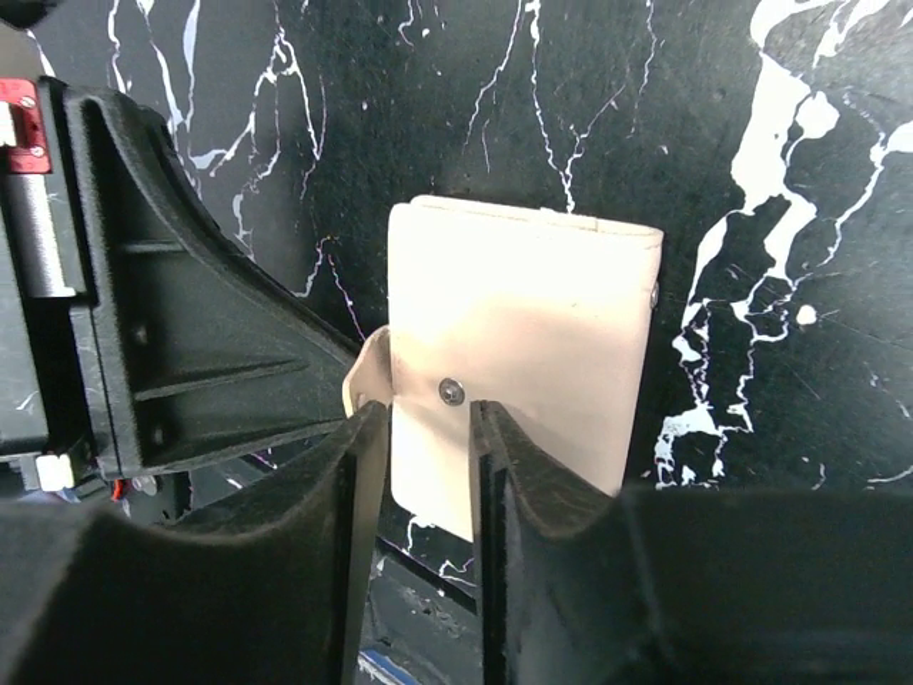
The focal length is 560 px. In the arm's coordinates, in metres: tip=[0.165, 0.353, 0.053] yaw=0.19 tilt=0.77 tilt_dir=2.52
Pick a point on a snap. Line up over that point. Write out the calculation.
Snap: at (451, 390)
Spot straight below the gripper: (461, 388)
Gap right in the image ≈ -0.003 m
Gap up in the image ≈ -0.001 m
Image right, in the arm's axes = (cos(yaw), sin(yaw)) = (cos(0.19), sin(0.19)) = (0.982, 0.189)
Image up, in the arm's axes = (-sin(yaw), cos(yaw)) = (-0.189, 0.982)
Move = gap right × image right + gap up × image up = -0.003 × (0.982, 0.189) + (-0.001) × (-0.189, 0.982) = (-0.003, -0.002) m
New position = tip + move = (0.165, 0.353) + (-0.003, -0.002) = (0.162, 0.351) m
Distance to move = √((-0.003)² + (-0.002)²) = 0.004 m
Lined up already (within 0.02 m)? 0.004 < 0.02, so yes
